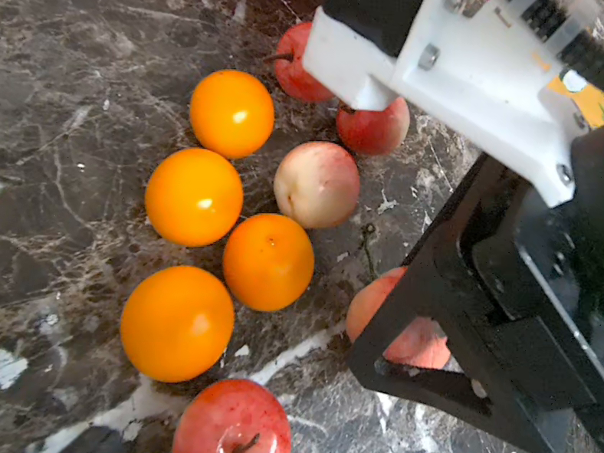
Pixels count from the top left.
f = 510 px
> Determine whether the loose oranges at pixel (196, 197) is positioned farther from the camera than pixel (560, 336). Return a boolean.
true
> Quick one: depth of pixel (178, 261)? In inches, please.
around 7.8 in
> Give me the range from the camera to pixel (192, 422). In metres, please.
around 0.164 m
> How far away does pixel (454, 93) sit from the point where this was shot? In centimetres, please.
around 14.4 cm
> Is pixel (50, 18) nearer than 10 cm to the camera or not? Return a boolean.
false
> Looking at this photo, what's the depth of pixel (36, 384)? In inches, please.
around 6.7 in
